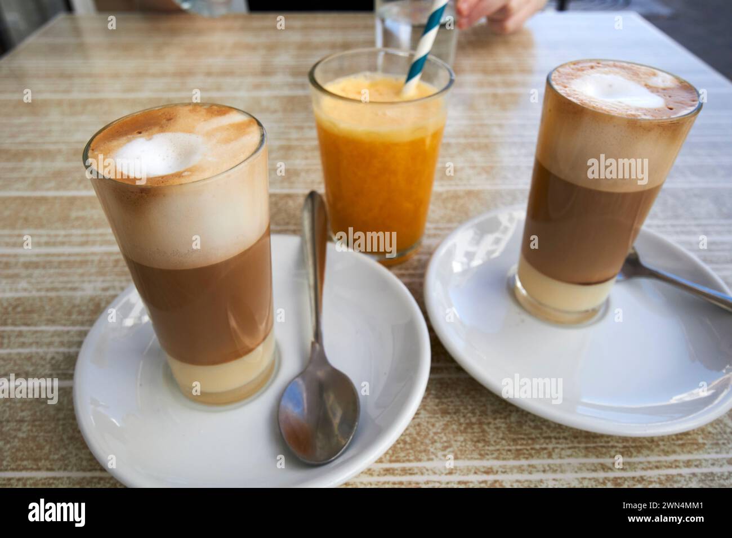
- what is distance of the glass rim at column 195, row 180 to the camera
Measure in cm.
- 22 centimetres
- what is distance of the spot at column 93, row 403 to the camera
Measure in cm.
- 27 centimetres
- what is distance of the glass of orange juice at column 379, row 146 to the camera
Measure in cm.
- 34 centimetres
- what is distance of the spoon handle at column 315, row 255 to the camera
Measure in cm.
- 33 centimetres
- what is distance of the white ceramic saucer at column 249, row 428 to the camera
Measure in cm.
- 27 centimetres
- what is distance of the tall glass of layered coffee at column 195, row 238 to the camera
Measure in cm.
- 24 centimetres
